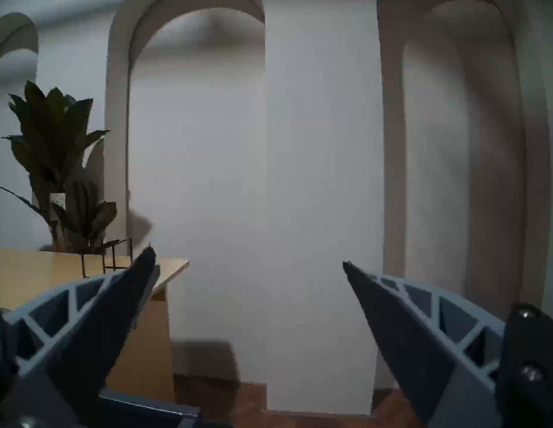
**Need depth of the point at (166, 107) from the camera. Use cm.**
142.5 cm

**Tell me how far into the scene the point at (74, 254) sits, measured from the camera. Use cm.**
118.2 cm

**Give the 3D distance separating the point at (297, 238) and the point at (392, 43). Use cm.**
105.5 cm

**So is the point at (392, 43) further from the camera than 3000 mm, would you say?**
No

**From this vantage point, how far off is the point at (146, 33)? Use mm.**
1394 mm

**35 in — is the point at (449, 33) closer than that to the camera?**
No

